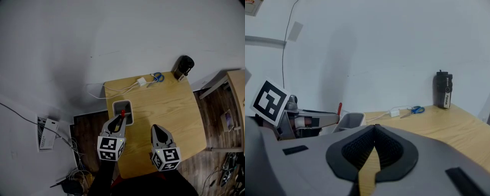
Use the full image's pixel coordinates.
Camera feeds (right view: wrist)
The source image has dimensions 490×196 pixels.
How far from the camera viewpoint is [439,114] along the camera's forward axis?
0.887 feet

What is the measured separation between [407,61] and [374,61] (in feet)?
0.578

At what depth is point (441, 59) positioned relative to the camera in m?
0.273

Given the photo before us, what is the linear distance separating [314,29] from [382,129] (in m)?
0.814

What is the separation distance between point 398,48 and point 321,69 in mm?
532

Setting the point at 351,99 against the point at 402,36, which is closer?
the point at 402,36

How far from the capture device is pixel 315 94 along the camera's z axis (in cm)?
56.5

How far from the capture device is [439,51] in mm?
262

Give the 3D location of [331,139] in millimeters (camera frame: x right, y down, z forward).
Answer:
(-36, 43, 71)

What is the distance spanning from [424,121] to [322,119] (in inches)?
14.27

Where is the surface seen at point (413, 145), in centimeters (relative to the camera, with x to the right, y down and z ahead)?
(3.8, 4.3, 5.5)

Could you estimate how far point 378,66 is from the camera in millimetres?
382

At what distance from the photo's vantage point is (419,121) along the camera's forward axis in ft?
0.924

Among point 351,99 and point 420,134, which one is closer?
point 420,134

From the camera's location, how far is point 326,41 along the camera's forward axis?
415mm

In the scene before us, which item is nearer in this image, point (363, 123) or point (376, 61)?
point (363, 123)

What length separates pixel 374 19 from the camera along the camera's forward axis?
30.1cm
